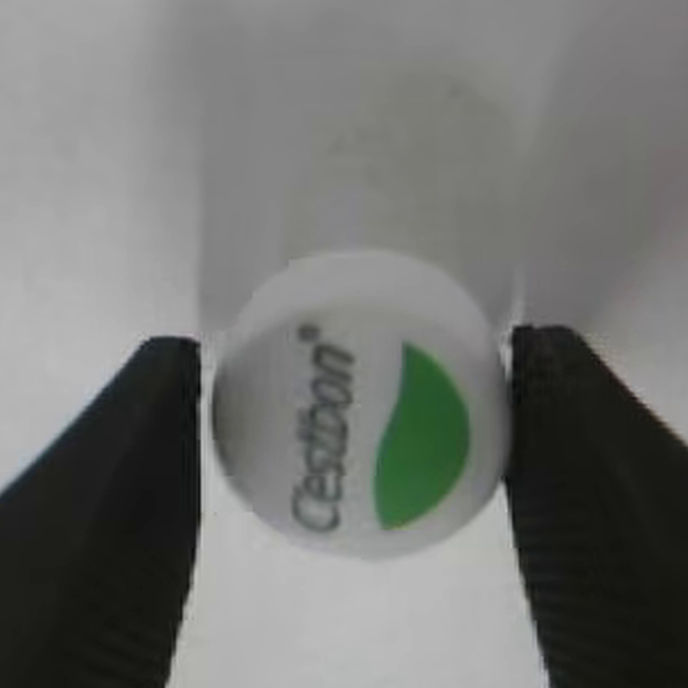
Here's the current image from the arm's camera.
Please work out how wide the small white green-leafed cap is. Give it in metres.
=> 0.030 metres
